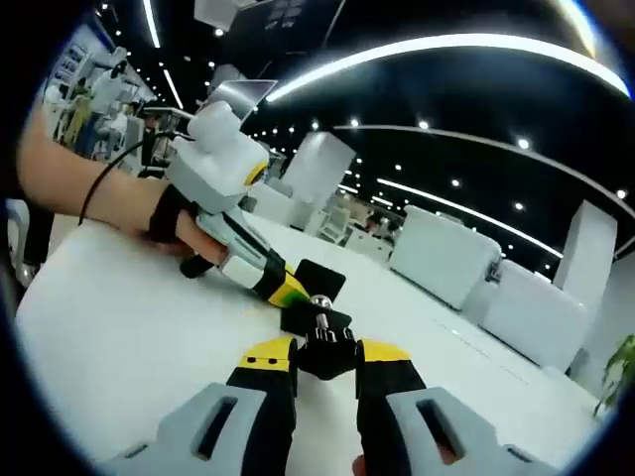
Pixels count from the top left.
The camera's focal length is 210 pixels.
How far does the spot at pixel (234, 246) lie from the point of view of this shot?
Approximately 146 millimeters

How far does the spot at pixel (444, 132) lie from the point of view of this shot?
Approximately 2632 millimeters

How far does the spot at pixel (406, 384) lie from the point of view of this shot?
Approximately 62 millimeters

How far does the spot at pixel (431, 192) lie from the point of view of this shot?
Approximately 4550 millimeters

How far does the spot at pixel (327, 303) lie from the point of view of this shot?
Approximately 171 millimeters

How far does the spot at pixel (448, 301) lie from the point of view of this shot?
Approximately 656 millimeters

